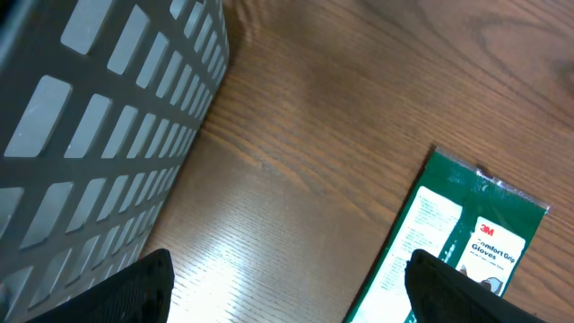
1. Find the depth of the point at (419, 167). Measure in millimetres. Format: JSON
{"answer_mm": 327}
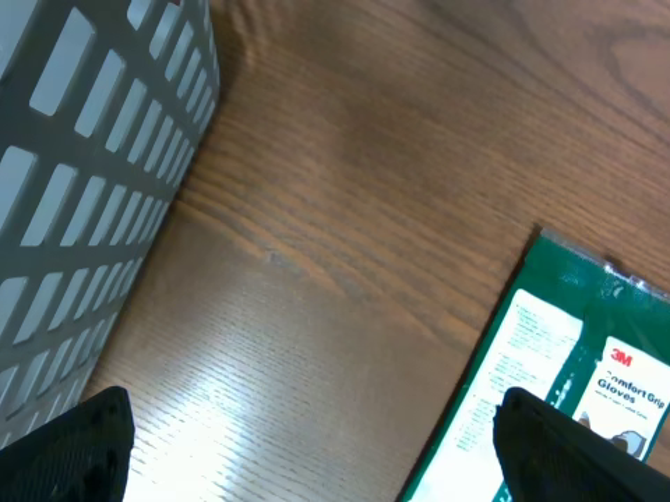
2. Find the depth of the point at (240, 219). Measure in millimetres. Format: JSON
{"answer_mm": 321}
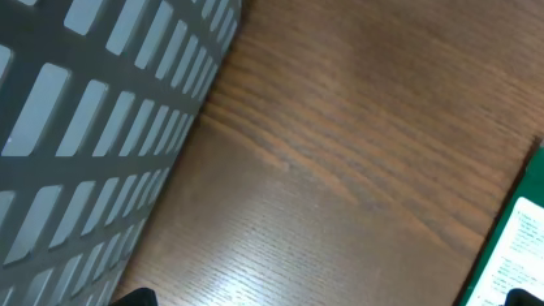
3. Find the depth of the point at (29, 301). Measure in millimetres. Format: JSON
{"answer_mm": 168}
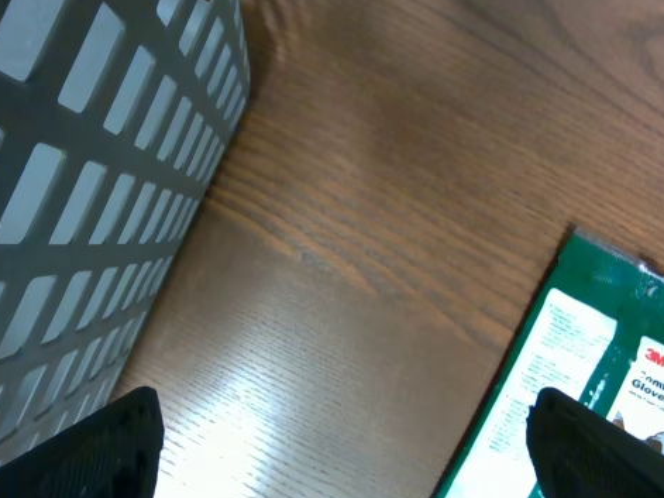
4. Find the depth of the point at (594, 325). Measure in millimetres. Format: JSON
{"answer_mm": 309}
